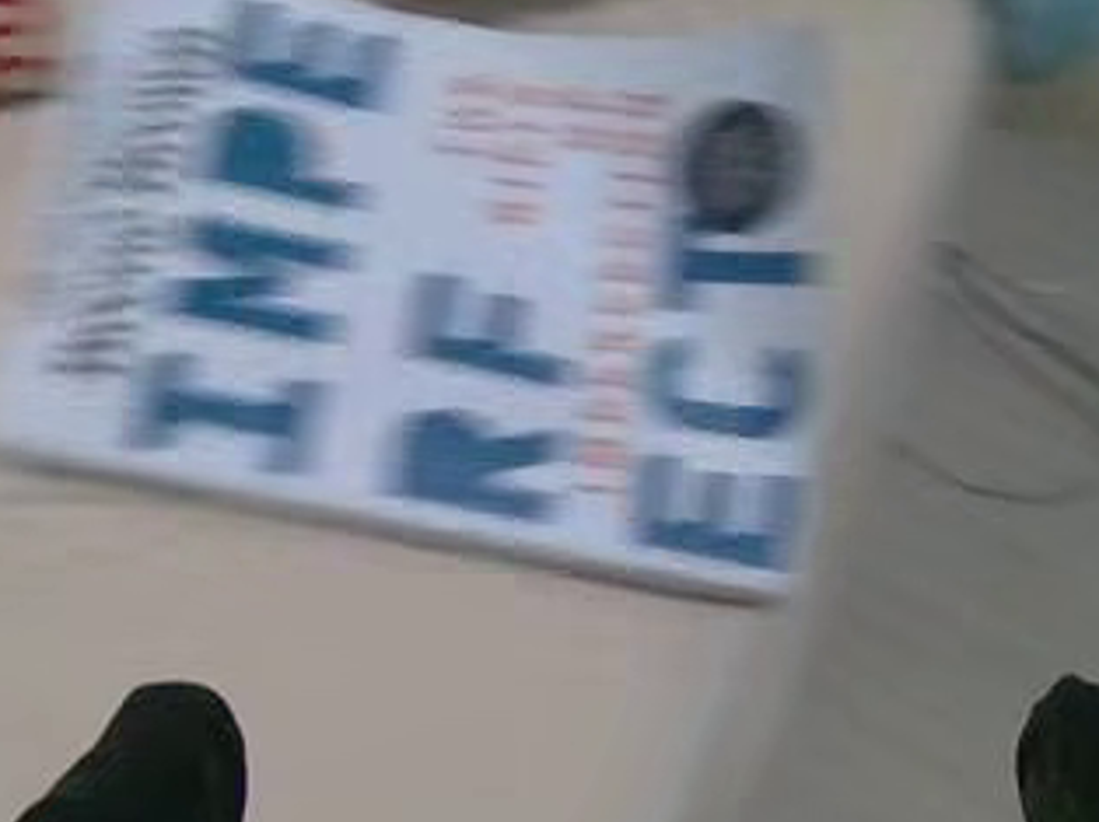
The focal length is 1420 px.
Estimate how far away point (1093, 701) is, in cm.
10.3
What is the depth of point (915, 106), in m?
0.509
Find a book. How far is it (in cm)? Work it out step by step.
Pixel: (449, 281)
Edge pixels: (50, 206), (822, 324)
Apparent span = sqrt((822 - 50)**2 + (324 - 206)**2) = 781 px
True span ~ 20.9 cm
Depth = focal length * true span / apparent span = 1420 * 20.9 / 781 = 38.0 cm
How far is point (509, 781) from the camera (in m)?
0.336
